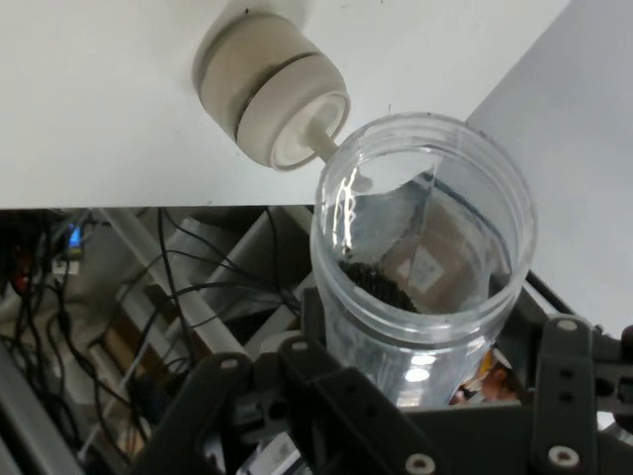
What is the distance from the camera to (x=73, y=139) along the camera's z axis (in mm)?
369

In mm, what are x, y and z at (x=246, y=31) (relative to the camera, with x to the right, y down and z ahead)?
(-44, -128, 373)

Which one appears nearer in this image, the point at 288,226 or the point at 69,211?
the point at 69,211

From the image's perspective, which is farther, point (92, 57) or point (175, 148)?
point (175, 148)

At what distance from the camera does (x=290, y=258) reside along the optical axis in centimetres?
159.5

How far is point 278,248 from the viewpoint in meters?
1.535

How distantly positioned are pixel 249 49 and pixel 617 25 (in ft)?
2.885

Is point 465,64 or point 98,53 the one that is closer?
point 98,53

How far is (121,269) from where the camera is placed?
157.3cm

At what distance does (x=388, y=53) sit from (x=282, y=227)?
3.123 ft

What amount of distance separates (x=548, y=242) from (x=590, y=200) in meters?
0.109

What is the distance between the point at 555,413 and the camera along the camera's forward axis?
107 mm

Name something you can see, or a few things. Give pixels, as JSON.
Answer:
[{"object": "jar", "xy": [420, 266]}]

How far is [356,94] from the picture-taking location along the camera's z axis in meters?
0.576

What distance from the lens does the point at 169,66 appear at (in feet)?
1.236

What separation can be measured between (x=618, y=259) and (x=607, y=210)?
9.1 cm

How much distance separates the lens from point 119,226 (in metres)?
1.000

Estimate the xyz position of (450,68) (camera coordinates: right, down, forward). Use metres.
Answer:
(0.152, -0.192, 0.687)
